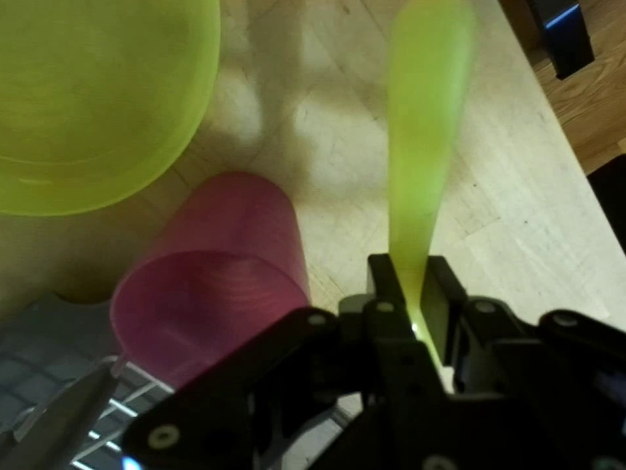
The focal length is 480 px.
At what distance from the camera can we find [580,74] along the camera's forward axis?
1064mm

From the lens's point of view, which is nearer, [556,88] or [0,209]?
[0,209]

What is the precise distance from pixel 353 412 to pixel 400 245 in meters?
0.21

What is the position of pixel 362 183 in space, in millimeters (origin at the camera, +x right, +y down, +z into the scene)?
(25, -26, 240)

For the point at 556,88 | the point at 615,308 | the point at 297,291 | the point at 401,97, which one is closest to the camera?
the point at 401,97

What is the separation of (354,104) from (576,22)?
906 millimetres

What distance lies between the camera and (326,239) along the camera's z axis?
25.9 cm

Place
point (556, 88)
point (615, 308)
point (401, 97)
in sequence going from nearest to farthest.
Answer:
point (401, 97), point (615, 308), point (556, 88)

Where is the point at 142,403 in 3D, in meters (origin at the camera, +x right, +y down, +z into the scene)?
(-0.110, 0.109, 0.311)

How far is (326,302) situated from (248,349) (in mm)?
176

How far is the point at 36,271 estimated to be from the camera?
268 millimetres

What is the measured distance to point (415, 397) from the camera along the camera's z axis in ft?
0.28

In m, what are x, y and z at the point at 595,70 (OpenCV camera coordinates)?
(0.628, -0.365, 1.060)

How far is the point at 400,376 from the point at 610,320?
261 millimetres

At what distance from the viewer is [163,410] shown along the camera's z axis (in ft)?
0.29

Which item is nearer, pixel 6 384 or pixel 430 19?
pixel 430 19

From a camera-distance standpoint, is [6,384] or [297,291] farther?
[6,384]

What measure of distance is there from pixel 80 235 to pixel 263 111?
122mm

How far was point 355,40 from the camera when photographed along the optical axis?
20.3 cm

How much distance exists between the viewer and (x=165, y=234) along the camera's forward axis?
0.18m

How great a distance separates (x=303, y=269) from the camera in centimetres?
18.9

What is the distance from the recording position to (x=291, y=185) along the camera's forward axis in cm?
24.0

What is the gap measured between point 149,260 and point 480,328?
0.11 metres
